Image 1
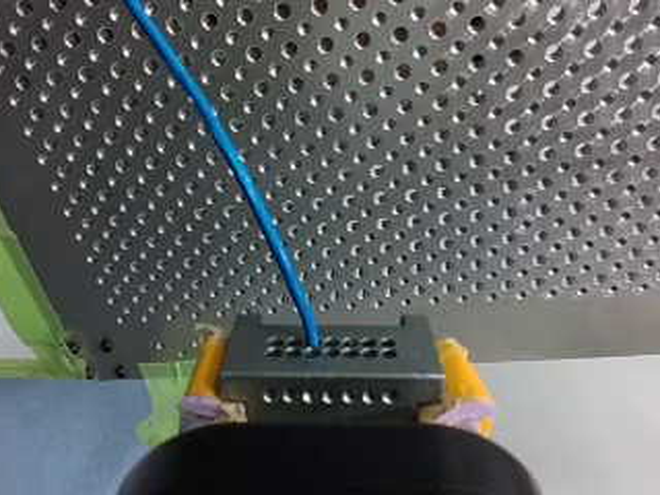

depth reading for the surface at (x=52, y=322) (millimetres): 474
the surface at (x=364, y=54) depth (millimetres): 334
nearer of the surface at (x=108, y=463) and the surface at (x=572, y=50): surface at (x=572, y=50)
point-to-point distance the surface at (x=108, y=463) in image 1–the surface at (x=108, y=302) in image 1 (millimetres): 265
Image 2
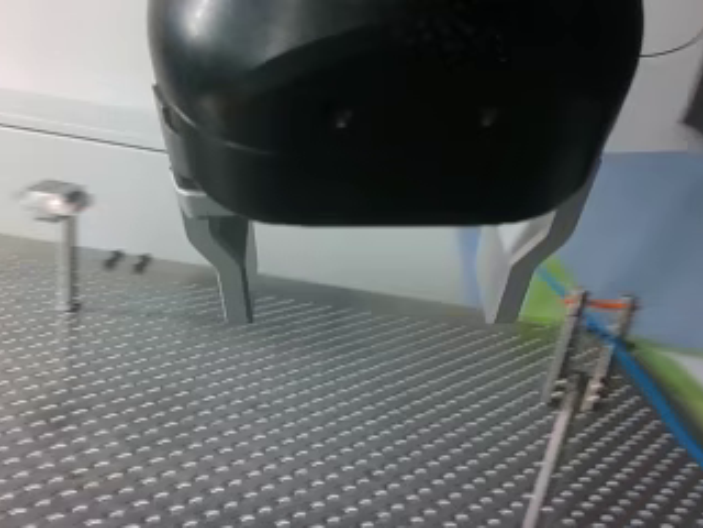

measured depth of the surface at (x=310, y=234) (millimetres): 1187
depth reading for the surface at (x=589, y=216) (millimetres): 1058
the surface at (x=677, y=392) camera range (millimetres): 647
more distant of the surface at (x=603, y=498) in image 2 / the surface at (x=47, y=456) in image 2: surface at (x=603, y=498) in image 2
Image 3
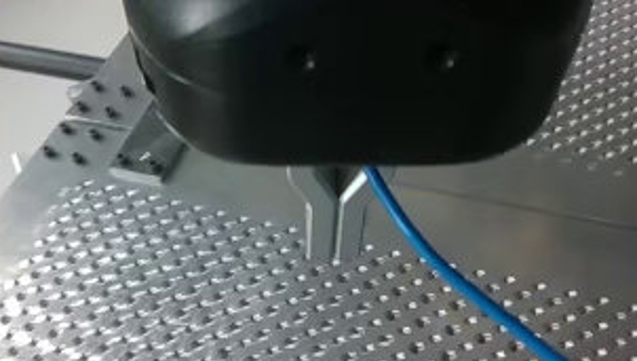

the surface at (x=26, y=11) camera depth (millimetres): 2094
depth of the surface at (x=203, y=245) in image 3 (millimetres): 481
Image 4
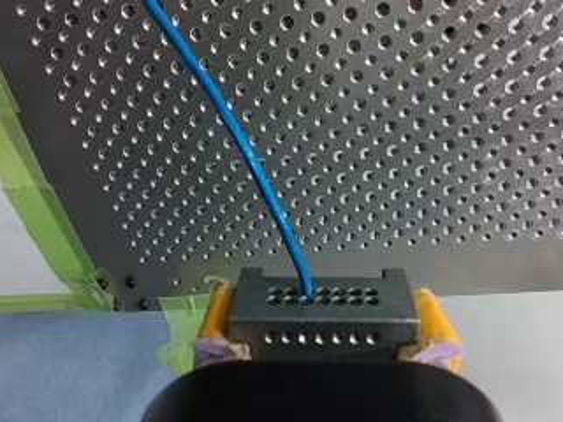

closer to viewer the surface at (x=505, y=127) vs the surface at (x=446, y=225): surface at (x=505, y=127)
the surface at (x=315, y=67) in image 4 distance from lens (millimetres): 348
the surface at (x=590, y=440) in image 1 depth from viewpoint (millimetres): 607
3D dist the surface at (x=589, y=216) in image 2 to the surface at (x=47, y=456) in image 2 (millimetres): 884
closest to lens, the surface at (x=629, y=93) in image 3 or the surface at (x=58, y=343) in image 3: surface at (x=58, y=343) in image 3
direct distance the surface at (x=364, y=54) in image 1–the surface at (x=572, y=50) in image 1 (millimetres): 107
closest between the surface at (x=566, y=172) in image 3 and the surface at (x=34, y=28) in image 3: surface at (x=566, y=172) in image 3
